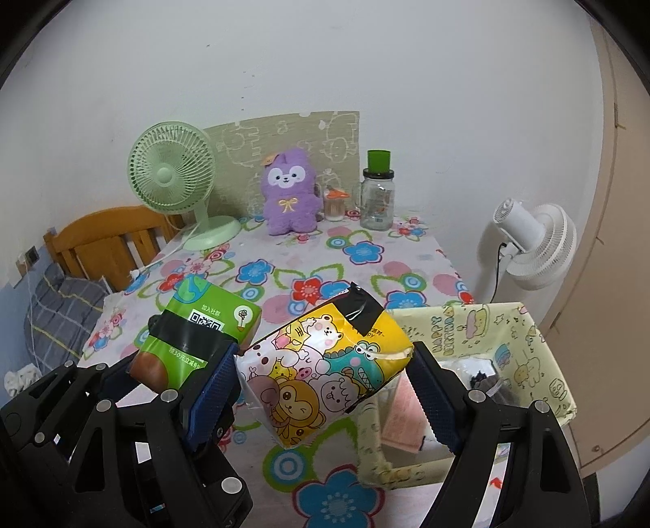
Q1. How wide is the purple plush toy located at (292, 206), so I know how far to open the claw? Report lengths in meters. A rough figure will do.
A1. 0.13m

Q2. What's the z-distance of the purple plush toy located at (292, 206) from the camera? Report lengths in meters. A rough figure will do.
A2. 0.56m

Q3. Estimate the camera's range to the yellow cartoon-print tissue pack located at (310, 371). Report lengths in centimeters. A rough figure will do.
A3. 10cm

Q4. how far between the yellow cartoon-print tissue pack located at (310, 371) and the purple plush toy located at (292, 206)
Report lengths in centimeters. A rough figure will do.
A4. 51cm

